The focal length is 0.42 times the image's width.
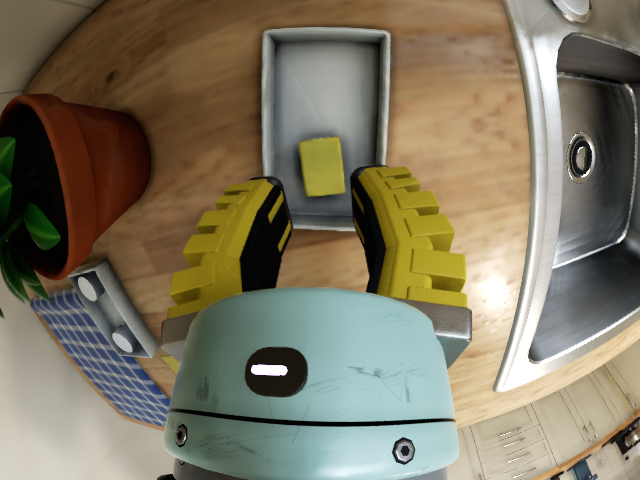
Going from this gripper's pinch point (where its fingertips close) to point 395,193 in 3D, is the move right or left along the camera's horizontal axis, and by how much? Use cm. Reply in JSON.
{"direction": "right", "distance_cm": 2.7}

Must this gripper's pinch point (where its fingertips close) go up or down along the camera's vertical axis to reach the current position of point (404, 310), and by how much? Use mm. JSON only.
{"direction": "down", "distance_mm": 25}

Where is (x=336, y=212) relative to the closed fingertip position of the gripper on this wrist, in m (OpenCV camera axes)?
(0.011, -0.006, 0.060)

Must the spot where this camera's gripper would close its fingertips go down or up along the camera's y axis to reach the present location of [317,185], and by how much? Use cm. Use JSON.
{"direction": "up", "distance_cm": 2.0}

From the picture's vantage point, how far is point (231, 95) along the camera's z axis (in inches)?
5.95

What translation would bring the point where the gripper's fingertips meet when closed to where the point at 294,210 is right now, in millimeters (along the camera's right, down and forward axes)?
(-17, -8, 61)

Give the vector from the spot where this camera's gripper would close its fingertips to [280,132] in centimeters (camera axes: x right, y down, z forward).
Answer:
(-2.4, -5.5, 4.0)

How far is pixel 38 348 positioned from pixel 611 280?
3.704 ft

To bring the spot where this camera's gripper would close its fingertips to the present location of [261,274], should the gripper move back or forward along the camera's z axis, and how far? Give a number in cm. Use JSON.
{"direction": "back", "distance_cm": 2.4}

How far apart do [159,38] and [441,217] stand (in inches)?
8.43

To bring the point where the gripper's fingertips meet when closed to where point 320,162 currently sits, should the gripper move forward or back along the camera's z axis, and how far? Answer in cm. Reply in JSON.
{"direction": "forward", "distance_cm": 3.1}

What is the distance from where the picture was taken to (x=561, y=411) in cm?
125.4

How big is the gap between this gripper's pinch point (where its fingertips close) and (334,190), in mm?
42

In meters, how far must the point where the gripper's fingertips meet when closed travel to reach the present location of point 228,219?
0.04

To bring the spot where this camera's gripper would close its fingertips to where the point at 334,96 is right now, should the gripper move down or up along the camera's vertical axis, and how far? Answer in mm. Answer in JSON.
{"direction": "up", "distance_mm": 75}

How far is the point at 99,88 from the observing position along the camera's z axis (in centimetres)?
14.5

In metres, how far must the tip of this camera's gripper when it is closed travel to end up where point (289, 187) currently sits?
0.06

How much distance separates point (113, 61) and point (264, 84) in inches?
5.78

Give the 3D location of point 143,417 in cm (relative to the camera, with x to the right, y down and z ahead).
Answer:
(-35.2, 35.4, 37.3)

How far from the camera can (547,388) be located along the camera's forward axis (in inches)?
10.85
